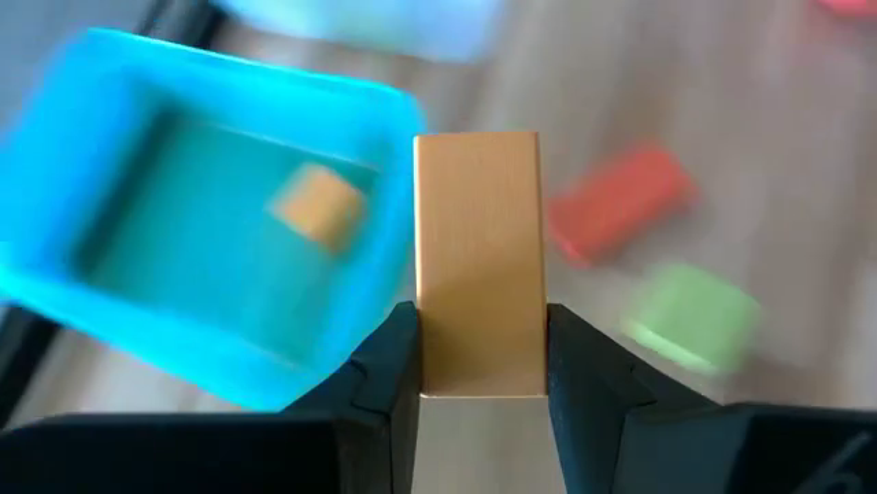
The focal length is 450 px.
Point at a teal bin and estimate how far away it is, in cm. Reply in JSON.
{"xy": [206, 275], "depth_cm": 23.8}
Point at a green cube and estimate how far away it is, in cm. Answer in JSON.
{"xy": [692, 319], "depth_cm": 16.3}
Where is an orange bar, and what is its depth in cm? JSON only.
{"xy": [478, 261], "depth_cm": 9.5}
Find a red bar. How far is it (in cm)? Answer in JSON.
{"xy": [620, 203], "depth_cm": 19.5}
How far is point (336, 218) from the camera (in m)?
0.205
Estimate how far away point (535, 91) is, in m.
0.237
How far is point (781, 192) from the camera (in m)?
0.198
